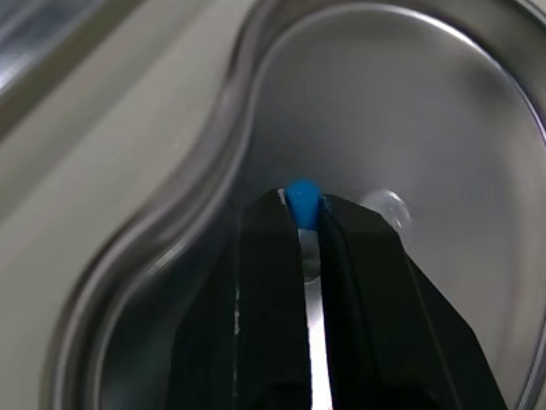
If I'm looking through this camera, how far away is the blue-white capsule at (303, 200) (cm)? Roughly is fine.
I'd estimate 10cm.
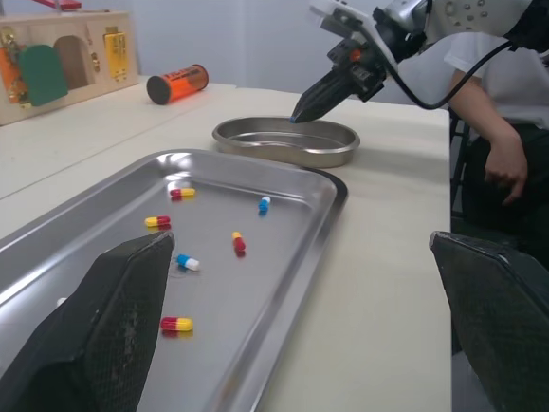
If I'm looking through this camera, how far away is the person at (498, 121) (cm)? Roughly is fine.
I'd estimate 87cm.
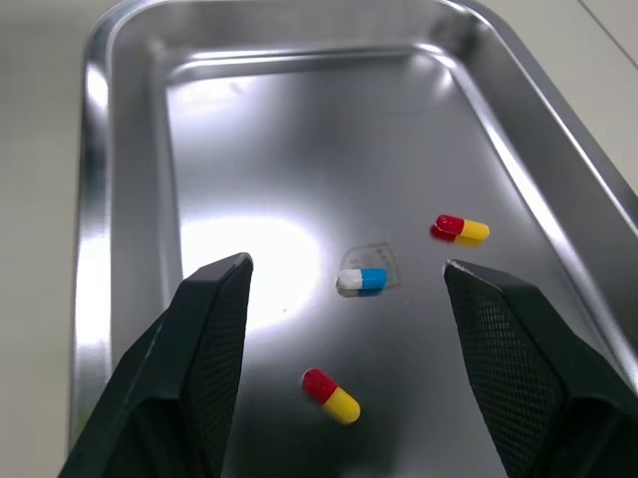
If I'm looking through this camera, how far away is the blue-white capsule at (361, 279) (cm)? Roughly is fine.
I'd estimate 15cm.
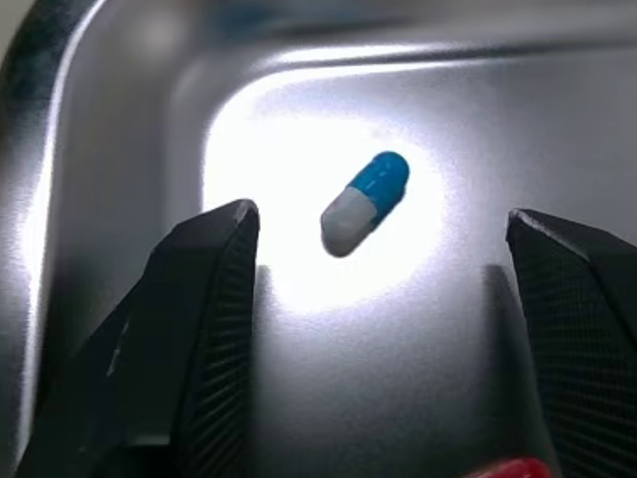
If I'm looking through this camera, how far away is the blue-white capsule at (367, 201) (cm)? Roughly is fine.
I'd estimate 12cm.
